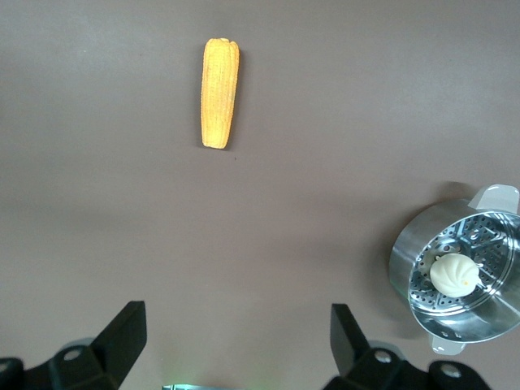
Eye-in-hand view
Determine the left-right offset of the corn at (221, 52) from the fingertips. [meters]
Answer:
left 0.043 m
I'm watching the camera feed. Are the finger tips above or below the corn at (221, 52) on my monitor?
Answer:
below
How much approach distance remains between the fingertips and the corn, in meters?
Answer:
0.299 m
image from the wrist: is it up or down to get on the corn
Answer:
up
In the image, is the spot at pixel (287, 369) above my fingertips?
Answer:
no
